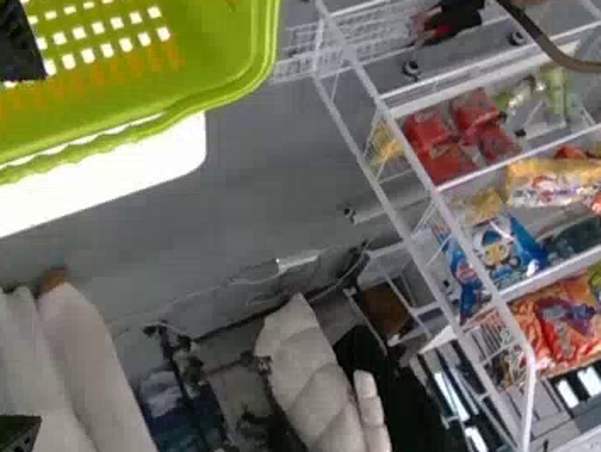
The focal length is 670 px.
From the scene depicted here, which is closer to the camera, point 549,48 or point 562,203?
point 549,48

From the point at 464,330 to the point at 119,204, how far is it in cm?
125.4

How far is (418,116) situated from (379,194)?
22.8cm

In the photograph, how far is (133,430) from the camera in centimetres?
227.1

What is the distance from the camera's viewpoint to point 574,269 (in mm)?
1587

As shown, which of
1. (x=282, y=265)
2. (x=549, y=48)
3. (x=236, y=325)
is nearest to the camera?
(x=549, y=48)

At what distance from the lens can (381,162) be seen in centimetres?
176.2

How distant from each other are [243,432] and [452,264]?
1773 millimetres

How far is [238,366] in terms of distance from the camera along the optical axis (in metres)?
3.535

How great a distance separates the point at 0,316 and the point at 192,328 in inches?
53.43

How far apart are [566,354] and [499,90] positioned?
28.31 inches

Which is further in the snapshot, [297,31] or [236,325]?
[236,325]

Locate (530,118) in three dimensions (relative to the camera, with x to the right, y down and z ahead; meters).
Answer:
(0.656, -0.308, 1.938)

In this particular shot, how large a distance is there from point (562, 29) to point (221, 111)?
4.193 feet

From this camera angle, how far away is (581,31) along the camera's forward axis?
1802 mm

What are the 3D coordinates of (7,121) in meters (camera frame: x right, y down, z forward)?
(-0.169, -0.060, 0.379)

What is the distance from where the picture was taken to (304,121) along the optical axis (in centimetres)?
238.5

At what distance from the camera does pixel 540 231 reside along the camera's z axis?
1.859 m

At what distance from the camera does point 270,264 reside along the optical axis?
10.831 ft

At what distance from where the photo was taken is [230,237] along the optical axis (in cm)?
288.0

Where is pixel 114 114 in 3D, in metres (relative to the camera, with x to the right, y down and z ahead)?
(-0.109, -0.065, 0.390)

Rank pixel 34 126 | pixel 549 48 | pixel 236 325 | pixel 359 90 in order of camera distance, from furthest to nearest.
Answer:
pixel 236 325, pixel 359 90, pixel 549 48, pixel 34 126

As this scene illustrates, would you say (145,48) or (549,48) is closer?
(145,48)
